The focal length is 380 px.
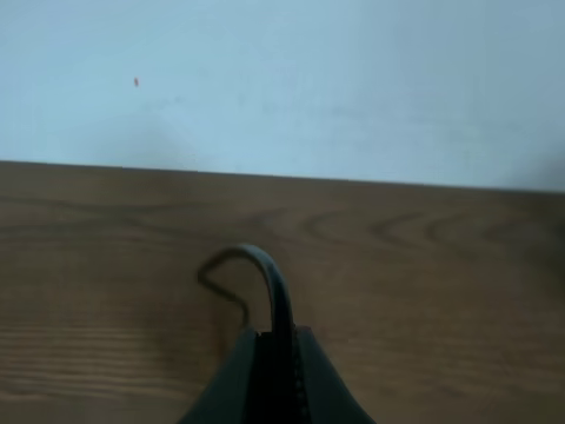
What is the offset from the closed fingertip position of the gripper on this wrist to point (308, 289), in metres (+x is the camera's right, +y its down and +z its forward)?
(0.039, 0.075, 0.445)

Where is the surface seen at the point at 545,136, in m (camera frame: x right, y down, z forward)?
(0.423, -0.122, 0.617)

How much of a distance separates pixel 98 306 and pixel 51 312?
57mm

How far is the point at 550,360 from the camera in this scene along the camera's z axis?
521 mm

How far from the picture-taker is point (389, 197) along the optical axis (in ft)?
2.19

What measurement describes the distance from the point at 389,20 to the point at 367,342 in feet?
1.32

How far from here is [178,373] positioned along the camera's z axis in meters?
0.45

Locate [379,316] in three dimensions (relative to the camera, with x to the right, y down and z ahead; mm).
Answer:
(133, 143, 528)

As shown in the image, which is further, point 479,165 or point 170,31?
point 479,165

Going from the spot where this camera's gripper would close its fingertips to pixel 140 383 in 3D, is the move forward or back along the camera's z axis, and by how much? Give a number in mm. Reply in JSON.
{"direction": "forward", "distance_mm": 345}

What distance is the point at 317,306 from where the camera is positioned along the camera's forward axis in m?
0.53

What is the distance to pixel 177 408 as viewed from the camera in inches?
16.87

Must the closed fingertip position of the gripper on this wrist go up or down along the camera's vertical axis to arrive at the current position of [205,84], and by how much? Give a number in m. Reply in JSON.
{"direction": "up", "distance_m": 0.206}

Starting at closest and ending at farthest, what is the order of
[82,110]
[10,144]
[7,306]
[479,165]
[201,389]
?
1. [201,389]
2. [7,306]
3. [82,110]
4. [10,144]
5. [479,165]

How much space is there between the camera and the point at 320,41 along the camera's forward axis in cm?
47.5

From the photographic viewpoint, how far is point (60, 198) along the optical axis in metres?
0.58

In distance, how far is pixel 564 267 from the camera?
62.0cm

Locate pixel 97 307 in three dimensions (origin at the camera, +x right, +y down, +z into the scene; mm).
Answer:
(-239, 124, 486)

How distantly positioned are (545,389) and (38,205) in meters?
0.75

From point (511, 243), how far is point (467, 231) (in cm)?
7.4

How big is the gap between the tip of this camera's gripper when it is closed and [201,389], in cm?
40.0

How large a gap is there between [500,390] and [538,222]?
1.084 ft

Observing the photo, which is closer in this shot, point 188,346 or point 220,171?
point 188,346

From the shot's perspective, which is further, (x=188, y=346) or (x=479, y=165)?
(x=479, y=165)

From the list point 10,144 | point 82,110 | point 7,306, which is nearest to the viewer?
point 7,306

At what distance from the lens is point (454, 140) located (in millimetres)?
616

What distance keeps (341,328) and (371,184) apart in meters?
0.28
